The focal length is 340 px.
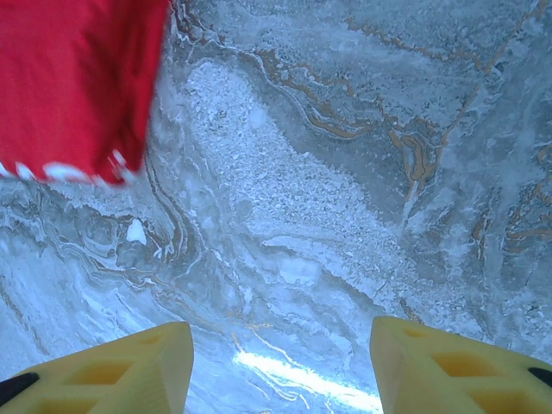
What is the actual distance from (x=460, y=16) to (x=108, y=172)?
0.224 m

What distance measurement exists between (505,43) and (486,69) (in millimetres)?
12

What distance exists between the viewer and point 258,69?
20.0cm

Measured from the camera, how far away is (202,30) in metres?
0.221

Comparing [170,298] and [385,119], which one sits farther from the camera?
[170,298]

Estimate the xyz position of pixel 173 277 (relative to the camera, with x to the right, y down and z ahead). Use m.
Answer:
(-0.071, 0.048, 0.230)

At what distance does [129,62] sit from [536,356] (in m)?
0.277

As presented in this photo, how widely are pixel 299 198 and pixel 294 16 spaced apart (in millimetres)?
103

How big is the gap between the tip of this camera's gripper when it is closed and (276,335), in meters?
0.106

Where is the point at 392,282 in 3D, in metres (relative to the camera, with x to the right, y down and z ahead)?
(0.056, 0.036, 0.162)

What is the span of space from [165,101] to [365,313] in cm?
19.0

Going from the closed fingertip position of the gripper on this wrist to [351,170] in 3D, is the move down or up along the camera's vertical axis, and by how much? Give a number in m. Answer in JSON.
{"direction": "up", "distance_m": 0.054}

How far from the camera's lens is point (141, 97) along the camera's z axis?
236 millimetres

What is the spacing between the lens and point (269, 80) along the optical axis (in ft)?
0.644

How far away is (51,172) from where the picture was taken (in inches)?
9.61

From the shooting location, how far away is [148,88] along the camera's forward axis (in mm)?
238

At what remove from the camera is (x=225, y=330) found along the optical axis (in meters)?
0.209

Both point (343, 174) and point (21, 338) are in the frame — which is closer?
point (343, 174)

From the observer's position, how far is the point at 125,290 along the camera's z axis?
0.253 meters

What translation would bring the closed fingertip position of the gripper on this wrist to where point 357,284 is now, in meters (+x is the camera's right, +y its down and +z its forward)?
(0.040, 0.003, 0.077)

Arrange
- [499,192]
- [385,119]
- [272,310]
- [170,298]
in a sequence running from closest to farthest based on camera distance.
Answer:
[499,192], [385,119], [272,310], [170,298]

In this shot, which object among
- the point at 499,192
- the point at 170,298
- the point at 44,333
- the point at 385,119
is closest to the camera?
the point at 499,192

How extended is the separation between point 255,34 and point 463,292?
0.586ft

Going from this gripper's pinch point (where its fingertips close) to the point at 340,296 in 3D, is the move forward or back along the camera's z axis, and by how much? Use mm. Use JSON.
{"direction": "forward", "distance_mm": 81}

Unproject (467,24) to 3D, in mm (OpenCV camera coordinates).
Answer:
(85, -81, 148)

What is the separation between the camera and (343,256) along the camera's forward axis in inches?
6.84

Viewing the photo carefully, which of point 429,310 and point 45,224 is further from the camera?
point 45,224
